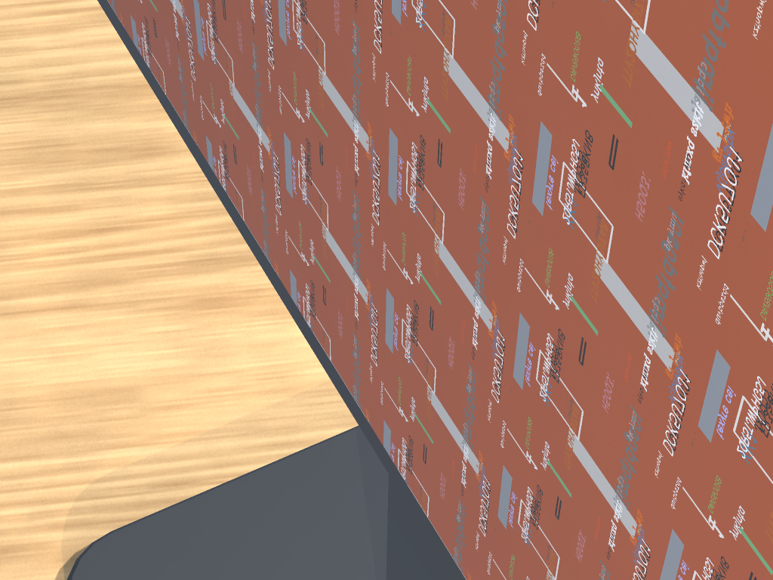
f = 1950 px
[request] When you look at this picture and think about how far things are from the camera, which would you say is nearer, the surface at (x=735, y=574) or the surface at (x=401, y=427)?
(a) the surface at (x=401, y=427)
(b) the surface at (x=735, y=574)
[reply] (b)
[request] I'm wondering how far the surface at (x=401, y=427) is from the surface at (x=191, y=500).
(a) 20.0 centimeters
(b) 39.2 centimeters
[reply] (a)
[request] Distance from camera to the surface at (x=540, y=253): does it exceed 91 centimeters?
(a) Yes
(b) No
[reply] (b)
